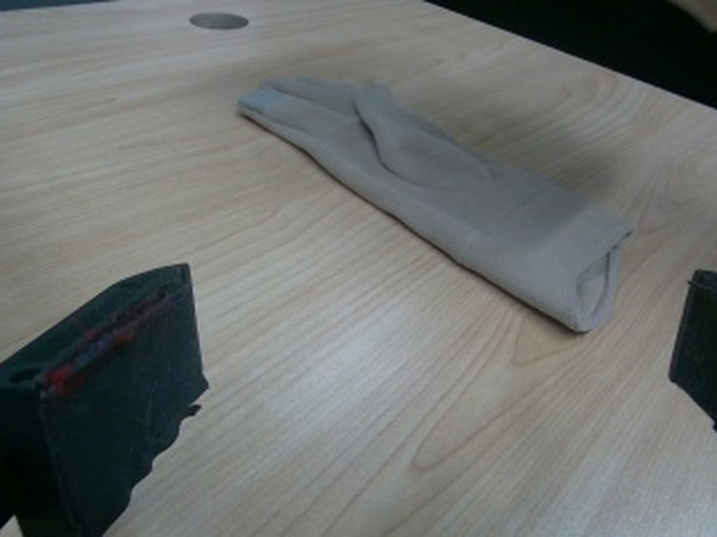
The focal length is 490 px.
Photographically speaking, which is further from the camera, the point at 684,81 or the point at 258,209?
the point at 684,81

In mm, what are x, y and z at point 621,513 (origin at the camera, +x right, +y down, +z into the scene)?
(79, 74, 140)

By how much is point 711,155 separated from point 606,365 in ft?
0.799

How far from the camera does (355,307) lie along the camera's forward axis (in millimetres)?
195

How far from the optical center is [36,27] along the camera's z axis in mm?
387

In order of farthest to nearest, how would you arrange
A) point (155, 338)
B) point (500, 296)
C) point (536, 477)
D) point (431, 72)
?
point (431, 72), point (500, 296), point (536, 477), point (155, 338)

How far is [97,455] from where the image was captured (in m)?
0.064

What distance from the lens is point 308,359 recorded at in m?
0.175

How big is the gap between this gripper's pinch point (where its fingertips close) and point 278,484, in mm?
73

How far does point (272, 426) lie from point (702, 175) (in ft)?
1.030

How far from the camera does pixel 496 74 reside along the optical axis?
0.403 m

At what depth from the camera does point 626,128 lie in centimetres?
34.6

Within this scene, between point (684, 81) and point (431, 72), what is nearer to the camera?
point (431, 72)

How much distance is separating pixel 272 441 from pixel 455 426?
0.193 feet

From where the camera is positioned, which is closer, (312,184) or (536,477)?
(536,477)

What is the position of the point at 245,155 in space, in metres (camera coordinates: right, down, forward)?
(-0.062, -0.063, 0.273)

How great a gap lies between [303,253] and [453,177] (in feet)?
0.341

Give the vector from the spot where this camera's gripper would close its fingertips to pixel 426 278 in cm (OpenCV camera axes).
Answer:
(1.3, -0.3, 9.8)

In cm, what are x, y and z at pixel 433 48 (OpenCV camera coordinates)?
(6.9, -20.1, 43.9)

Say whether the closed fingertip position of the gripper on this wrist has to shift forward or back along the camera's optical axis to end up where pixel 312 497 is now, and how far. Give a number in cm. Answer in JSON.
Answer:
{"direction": "forward", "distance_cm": 2.6}

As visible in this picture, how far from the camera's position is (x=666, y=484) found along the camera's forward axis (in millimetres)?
147

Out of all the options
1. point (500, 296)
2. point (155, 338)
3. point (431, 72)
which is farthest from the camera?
point (431, 72)

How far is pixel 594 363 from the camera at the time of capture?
0.182 metres

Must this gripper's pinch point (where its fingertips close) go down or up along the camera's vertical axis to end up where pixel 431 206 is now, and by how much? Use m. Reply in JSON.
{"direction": "up", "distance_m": 0.039}

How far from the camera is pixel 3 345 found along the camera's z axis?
17.0cm

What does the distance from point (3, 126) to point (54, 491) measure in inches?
11.30

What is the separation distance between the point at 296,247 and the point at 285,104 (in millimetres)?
126
